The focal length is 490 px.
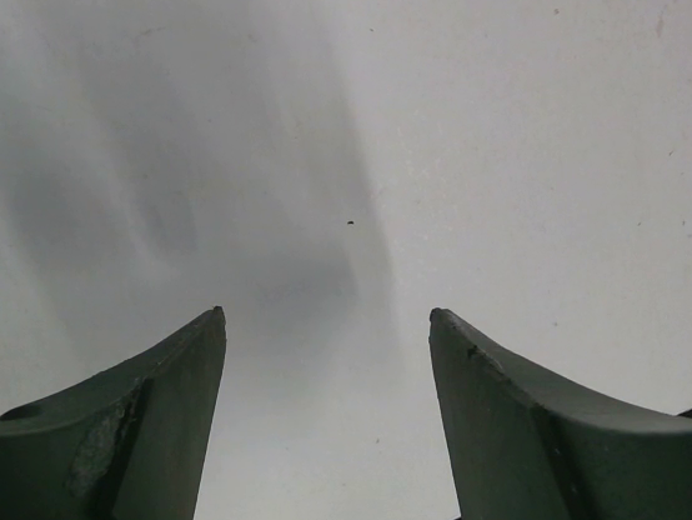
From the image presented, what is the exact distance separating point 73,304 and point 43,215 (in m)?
0.031

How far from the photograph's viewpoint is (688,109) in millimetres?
209

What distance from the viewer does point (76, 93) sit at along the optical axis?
0.483ft

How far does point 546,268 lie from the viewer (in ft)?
0.681

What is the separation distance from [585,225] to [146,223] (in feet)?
0.571

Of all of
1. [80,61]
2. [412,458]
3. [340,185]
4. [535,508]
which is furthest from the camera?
[412,458]

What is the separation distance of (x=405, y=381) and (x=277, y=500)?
0.071m

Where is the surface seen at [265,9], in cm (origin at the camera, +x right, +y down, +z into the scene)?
(-2.6, -8.1, 15.6)

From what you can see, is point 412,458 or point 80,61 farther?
point 412,458

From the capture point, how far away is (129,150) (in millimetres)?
155

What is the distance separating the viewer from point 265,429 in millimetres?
189

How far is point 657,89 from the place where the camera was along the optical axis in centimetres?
20.3

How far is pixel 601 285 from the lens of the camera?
0.217m

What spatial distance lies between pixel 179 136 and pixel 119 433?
0.354 feet

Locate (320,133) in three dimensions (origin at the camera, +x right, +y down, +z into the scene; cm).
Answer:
(-0.9, -4.4, 17.0)

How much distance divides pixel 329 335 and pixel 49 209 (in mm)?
105

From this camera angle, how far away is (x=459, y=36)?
0.576 ft

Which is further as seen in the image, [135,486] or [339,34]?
[339,34]

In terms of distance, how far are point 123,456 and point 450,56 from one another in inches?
6.37

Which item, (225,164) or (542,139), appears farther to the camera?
(542,139)

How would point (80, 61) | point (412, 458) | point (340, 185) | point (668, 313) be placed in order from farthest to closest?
point (668, 313) → point (412, 458) → point (340, 185) → point (80, 61)

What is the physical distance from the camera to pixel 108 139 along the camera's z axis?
0.499ft

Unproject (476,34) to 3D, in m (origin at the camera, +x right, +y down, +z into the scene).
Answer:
(0.047, -0.081, 0.177)
